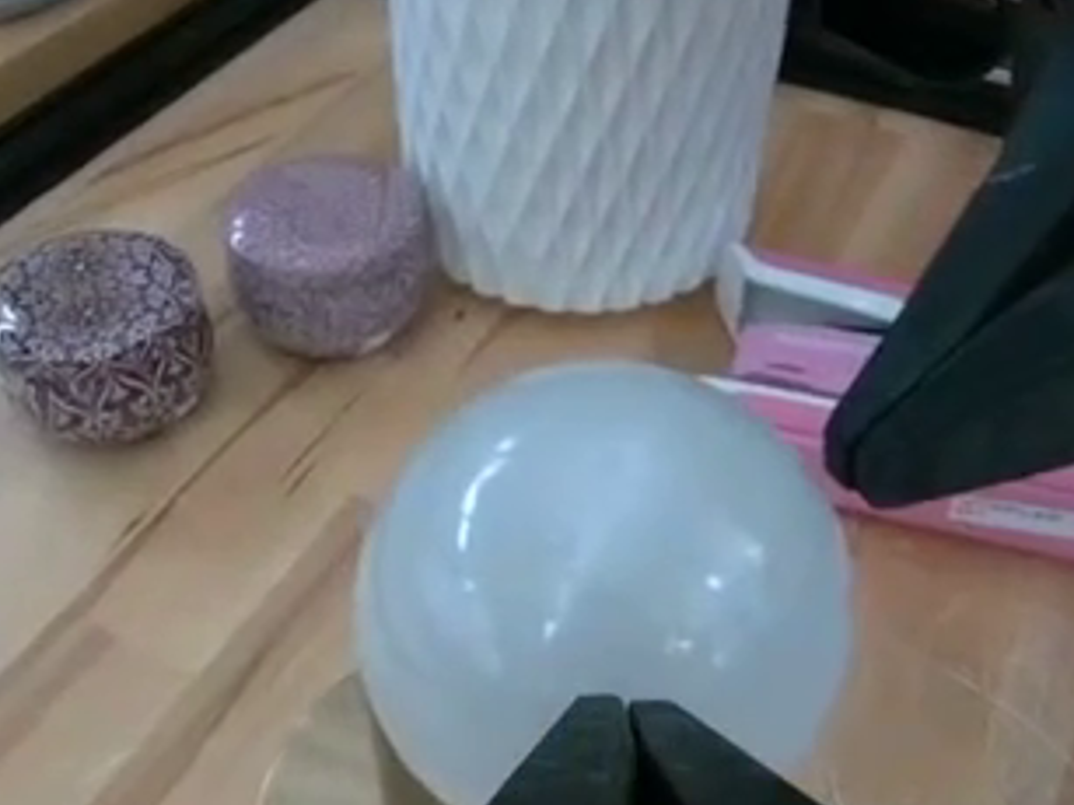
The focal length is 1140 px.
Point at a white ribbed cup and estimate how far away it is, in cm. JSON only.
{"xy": [589, 33], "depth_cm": 29.2}
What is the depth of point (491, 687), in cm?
12.5
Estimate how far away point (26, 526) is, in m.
0.31
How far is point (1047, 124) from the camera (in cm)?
13.4
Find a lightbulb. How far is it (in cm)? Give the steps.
Pixel: (603, 558)
Endpoints: (359, 613), (844, 546)
Size in the image = √((844 − 359)² + (613 − 546)²) = 490 px
Real size ≈ 5.7 cm
Depth = focal length × real size ÷ size in the image = 1140 × 5.7 ÷ 490 = 13.3 cm
